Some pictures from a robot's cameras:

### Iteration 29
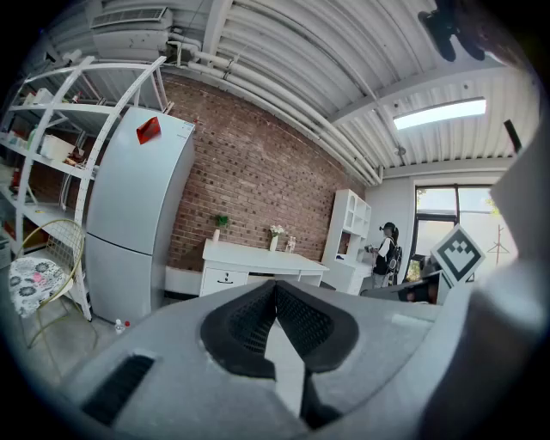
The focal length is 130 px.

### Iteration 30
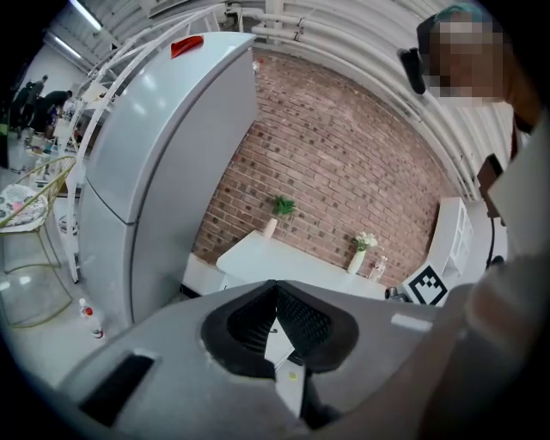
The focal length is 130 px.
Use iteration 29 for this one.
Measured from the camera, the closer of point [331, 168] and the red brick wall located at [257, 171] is the red brick wall located at [257, 171].
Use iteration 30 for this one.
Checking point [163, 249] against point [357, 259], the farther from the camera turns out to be point [357, 259].
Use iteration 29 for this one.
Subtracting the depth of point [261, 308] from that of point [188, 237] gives 1.10 m.
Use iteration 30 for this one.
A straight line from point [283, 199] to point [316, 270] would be 0.45 m long.
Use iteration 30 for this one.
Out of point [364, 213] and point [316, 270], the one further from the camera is point [364, 213].
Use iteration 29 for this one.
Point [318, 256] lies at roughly 2.11 m from the camera.
